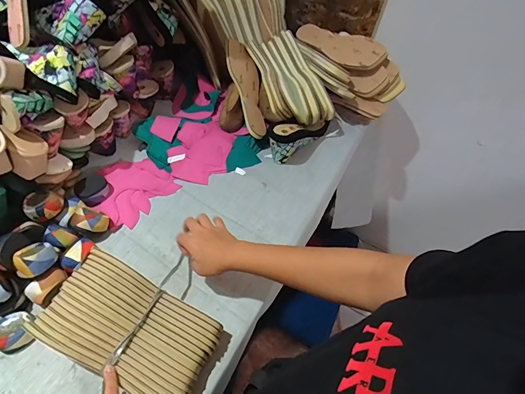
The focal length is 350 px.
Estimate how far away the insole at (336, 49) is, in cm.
81.7
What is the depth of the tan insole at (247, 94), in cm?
79.6
